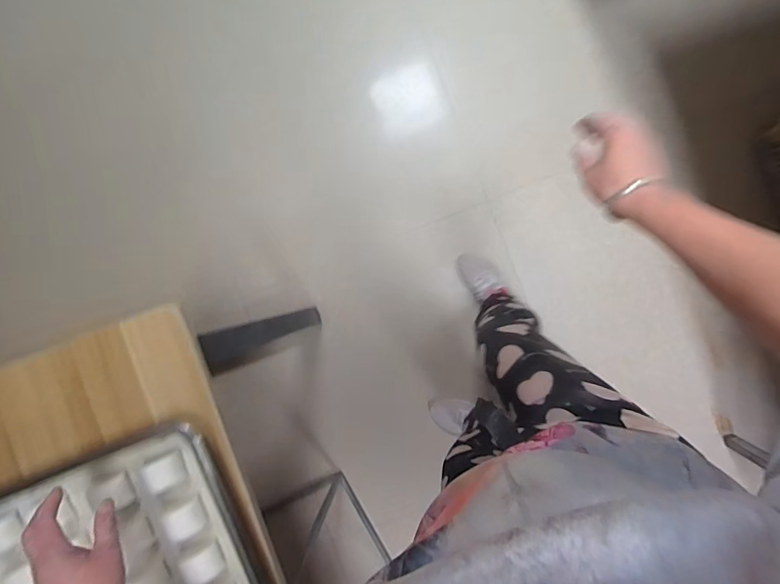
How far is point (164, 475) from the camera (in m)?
0.57
